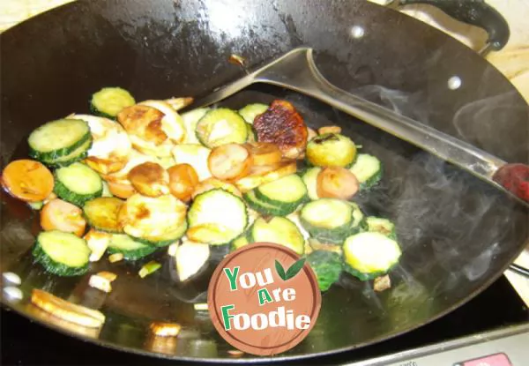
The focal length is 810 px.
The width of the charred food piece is 3.7 cm.
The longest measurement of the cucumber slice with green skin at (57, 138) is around 3.9 cm.
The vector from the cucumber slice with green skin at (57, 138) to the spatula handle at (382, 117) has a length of 20.4 cm.
